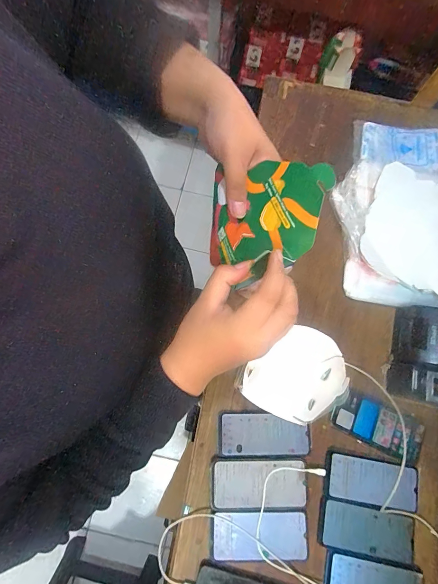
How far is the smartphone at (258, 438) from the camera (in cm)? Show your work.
Edges: (217, 435), (310, 435)
Actual size across the line of sight ≈ 16.7 cm
Size in the image = 310 − 217 = 93 px
Focal length ≈ 310 px
Depth = focal length × actual size / size in the image = 310 × 16.7 / 93 = 55.7 cm
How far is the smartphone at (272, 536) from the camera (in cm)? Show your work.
Edges: (211, 539), (306, 538)
Actual size across the line of sight ≈ 15.9 cm
Size in the image = √((306 − 211)² + (539 − 538)²) = 95 px
Depth = focal length × actual size / size in the image = 310 × 15.9 / 95 = 51.9 cm
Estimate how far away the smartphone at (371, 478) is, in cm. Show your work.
Edges: (326, 474), (417, 492)
Actual size across the line of sight ≈ 16.2 cm
Size in the image = √((417 − 326)² + (492 − 474)²) = 93 px
Depth = focal length × actual size / size in the image = 310 × 16.2 / 93 = 54.0 cm
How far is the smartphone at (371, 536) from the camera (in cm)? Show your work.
Edges: (320, 521), (413, 542)
Actual size across the line of sight ≈ 16.0 cm
Size in the image = √((413 − 320)² + (542 − 521)²) = 95 px
Depth = focal length × actual size / size in the image = 310 × 16.0 / 95 = 52.2 cm
